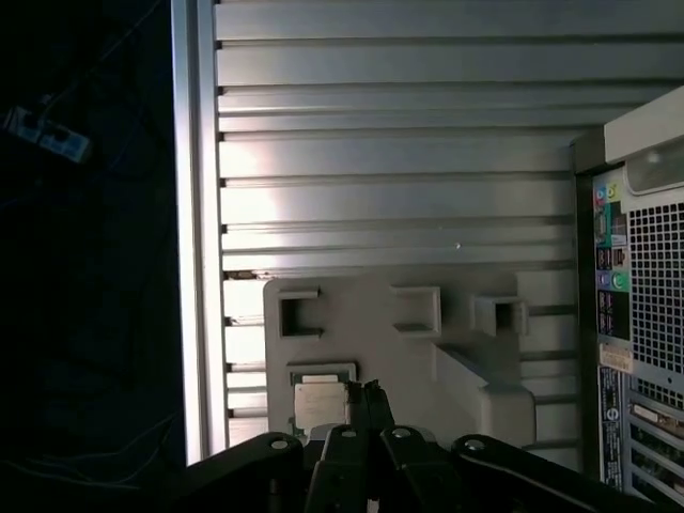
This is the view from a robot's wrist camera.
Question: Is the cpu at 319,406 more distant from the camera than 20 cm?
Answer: Yes

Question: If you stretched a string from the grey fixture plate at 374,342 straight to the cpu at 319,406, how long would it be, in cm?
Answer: Somewhere around 7.0 cm.

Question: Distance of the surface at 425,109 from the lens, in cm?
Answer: The depth is 36.7 cm.

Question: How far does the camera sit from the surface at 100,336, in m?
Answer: Its depth is about 1.181 m.

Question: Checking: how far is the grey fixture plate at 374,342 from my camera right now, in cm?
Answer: The camera is 36.0 cm from the grey fixture plate at 374,342.

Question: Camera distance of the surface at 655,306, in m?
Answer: Roughly 0.289 m from the viewpoint.

